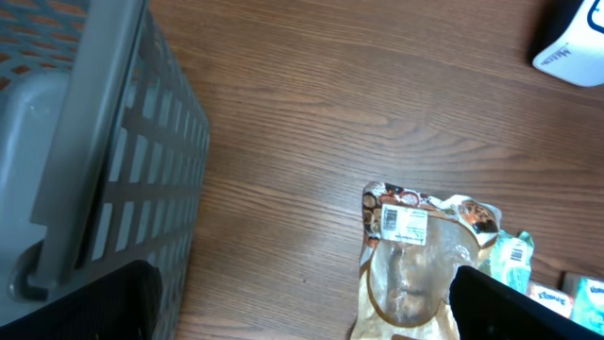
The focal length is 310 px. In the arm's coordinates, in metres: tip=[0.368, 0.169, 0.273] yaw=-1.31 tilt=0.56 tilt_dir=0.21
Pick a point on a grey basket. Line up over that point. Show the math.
Grey basket: pixel (106, 127)
Going straight down, the gripper lands at: (295, 222)
Error right in the picture ≈ -0.064 m
Error up in the picture ≈ 0.048 m
Picture right, in the arm's axes = (cos(yaw), sin(yaw)) = (cos(-1.31), sin(-1.31)) = (0.258, -0.966)
Picture up, in the arm's axes = (-sin(yaw), cos(yaw)) = (0.966, 0.258)
Move = error right * picture right + error up * picture up = -0.064 * (0.258, -0.966) + 0.048 * (0.966, 0.258) = (0.030, 0.074) m
Target = tip + move = (0.368, 0.169) + (0.030, 0.074) = (0.398, 0.243) m
Length of the move = sqrt(0.030^2 + 0.074^2) = 0.080 m
Lined up to begin with (within 0.02 m)? 0.080 >= 0.02, so no
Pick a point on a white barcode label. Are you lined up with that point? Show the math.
White barcode label: pixel (403, 226)
Going straight down, the gripper lands at: (295, 222)
Error right in the picture ≈ 0.120 m
Error up in the picture ≈ -0.001 m
Picture right, in the arm's axes = (cos(yaw), sin(yaw)) = (cos(-1.31), sin(-1.31)) = (0.258, -0.966)
Picture up, in the arm's axes = (-sin(yaw), cos(yaw)) = (0.966, 0.258)
Move = error right * picture right + error up * picture up = 0.120 * (0.258, -0.966) + (-0.001) * (0.966, 0.258) = (0.030, -0.116) m
Target = tip + move = (0.368, 0.169) + (0.030, -0.116) = (0.398, 0.053) m
Length of the move = sqrt(0.030^2 + (-0.116)^2) = 0.120 m
Lined up (within 0.02 m)? 0.120 >= 0.02, so no
